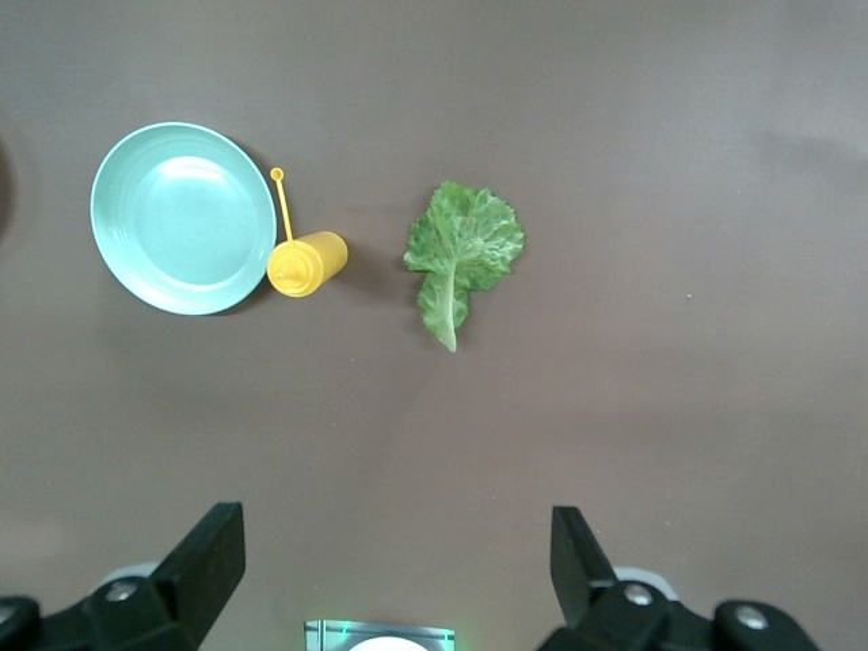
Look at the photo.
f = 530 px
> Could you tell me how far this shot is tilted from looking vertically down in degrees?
13
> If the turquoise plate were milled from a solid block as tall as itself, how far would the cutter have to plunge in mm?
20
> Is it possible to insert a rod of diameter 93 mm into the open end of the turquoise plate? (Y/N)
Y
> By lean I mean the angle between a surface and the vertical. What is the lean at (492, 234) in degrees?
77
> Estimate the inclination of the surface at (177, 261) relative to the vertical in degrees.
88
